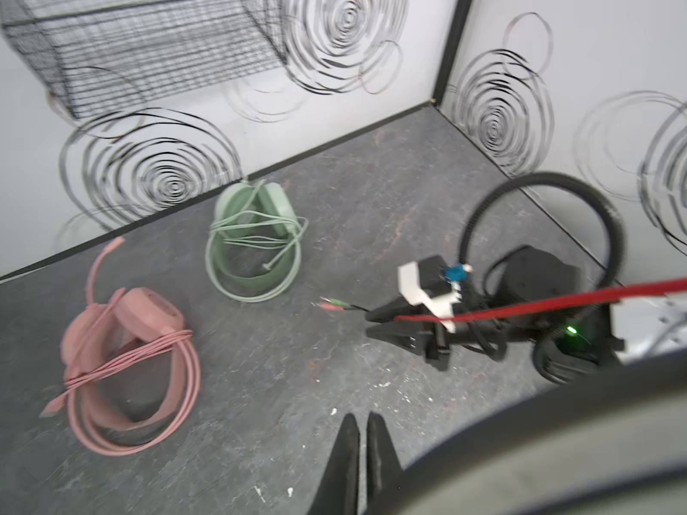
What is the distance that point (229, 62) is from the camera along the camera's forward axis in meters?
0.567

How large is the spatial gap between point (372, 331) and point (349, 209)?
0.361 m

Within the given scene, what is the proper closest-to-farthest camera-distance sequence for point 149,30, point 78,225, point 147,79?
point 149,30
point 147,79
point 78,225

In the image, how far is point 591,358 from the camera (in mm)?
272

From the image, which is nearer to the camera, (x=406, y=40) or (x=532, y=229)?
(x=532, y=229)

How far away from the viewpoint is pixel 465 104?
32.23 inches

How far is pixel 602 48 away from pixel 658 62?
9.2 centimetres

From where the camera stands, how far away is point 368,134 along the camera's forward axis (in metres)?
0.789

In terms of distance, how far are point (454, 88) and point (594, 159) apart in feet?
1.389

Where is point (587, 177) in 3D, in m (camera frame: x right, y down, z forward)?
(0.545, -0.167, 0.604)

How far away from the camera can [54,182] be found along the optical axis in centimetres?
56.8

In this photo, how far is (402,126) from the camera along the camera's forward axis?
80.7cm

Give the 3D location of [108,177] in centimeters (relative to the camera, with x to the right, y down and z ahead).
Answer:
(-45.9, -14.7, 60.6)

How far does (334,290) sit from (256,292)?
15.4 cm

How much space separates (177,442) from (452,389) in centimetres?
45.3

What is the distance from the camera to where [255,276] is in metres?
0.599

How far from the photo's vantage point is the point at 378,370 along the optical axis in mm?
509

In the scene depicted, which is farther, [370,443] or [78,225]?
[78,225]

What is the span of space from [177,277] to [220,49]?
0.407 meters

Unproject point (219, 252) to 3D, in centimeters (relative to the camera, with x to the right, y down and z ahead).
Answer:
(-23.8, -0.9, 58.1)

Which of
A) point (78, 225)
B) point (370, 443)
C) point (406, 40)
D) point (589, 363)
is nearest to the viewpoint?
point (370, 443)

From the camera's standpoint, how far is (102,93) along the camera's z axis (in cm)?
51.1

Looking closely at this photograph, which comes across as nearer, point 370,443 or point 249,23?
point 370,443
